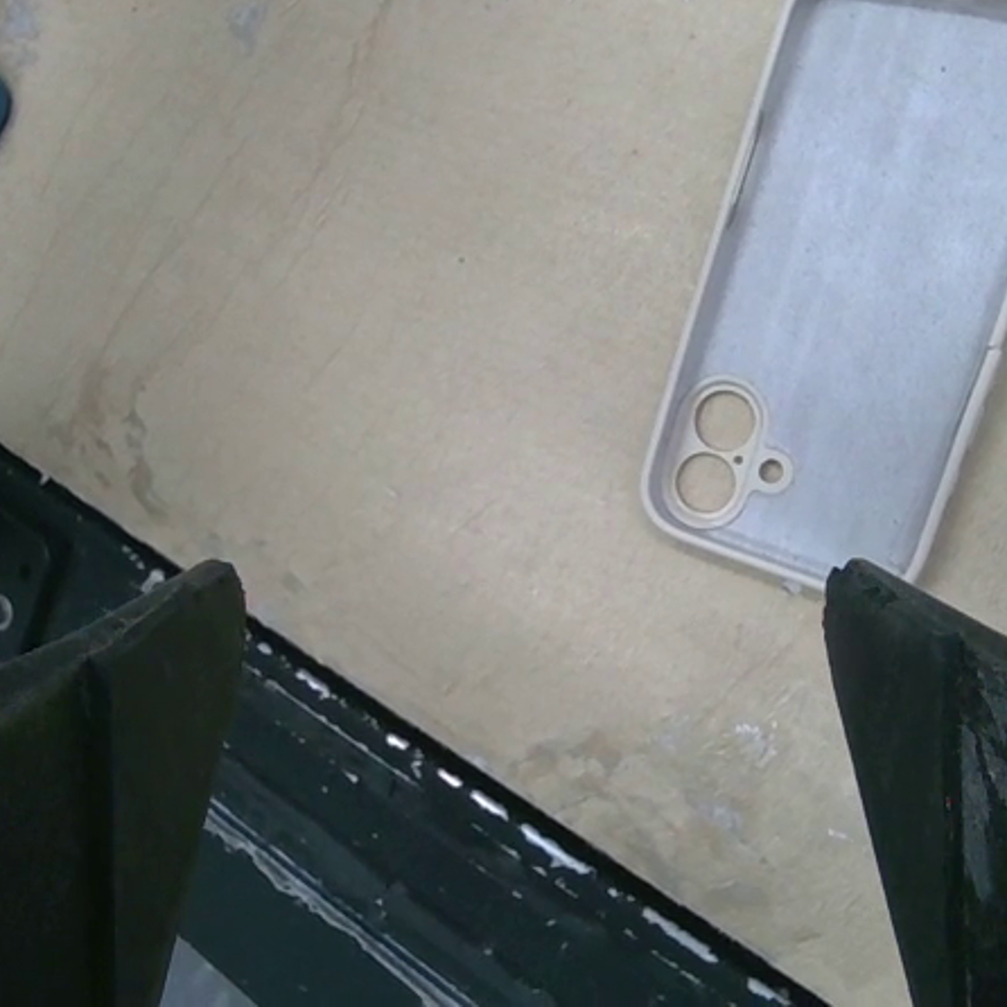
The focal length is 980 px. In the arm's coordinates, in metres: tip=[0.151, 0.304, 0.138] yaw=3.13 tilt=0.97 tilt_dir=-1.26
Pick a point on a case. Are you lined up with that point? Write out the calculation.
Case: at (879, 263)
Going straight down, the gripper lands at: (734, 540)
Gap right in the image ≈ 0.038 m
Gap up in the image ≈ 0.071 m
Image right, in the arm's axes = (cos(yaw), sin(yaw)) = (cos(3.13), sin(3.13)) = (-1.000, 0.012)
Image up, in the arm's axes = (-sin(yaw), cos(yaw)) = (-0.012, -1.000)
Move = gap right × image right + gap up × image up = 0.038 × (-1.000, 0.012) + 0.071 × (-0.012, -1.000) = (-0.039, -0.071) m
Goal = tip + move = (0.151, 0.304) + (-0.039, -0.071) = (0.112, 0.233) m
Length of the move = √((-0.039)² + (-0.071)²) = 0.081 m
Lined up (within 0.02 m)? 0.081 ≥ 0.02, so no
